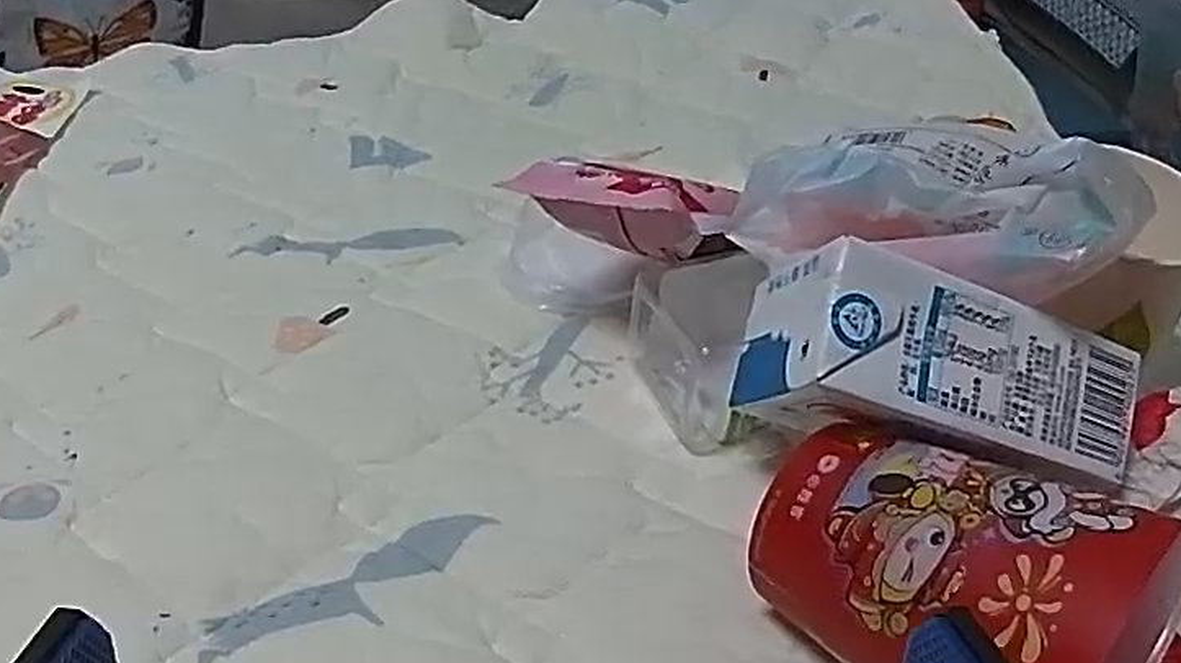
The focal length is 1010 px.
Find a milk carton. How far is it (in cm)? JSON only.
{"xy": [946, 353], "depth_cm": 24.6}
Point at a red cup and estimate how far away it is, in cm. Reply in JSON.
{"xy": [979, 557], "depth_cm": 20.3}
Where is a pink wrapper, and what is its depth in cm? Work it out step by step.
Location: (618, 191)
Endpoints: (508, 181), (719, 230)
Apparent size = √((719 − 508)² + (230 − 181)²) = 217 px
Physical size ≈ 7.7 cm
Distance from the camera = focal length × physical size ÷ apparent size = 1010 × 7.7 ÷ 217 = 35.8 cm
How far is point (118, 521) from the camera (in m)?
0.320
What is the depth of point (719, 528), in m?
0.302
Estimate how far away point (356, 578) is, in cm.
29.6
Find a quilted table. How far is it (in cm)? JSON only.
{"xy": [242, 471], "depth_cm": 33.7}
